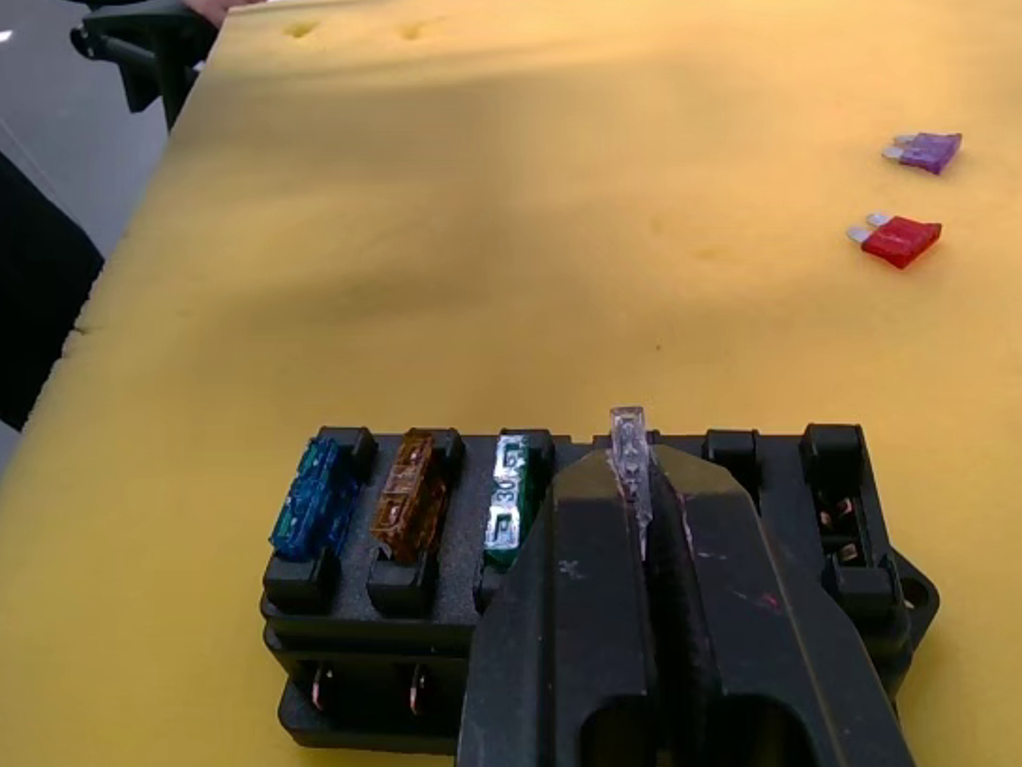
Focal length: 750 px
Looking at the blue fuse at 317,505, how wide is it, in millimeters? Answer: I'd say 11 millimeters.
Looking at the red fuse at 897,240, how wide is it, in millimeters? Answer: I'd say 20 millimeters.
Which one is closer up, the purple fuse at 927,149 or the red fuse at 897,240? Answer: Should be the red fuse.
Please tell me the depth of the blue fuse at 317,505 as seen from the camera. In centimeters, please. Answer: Somewhere near 11.6 centimeters.
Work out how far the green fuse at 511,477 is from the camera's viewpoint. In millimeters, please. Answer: About 116 millimeters.
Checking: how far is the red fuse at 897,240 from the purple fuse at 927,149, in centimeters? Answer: About 5.1 centimeters, straight-line.
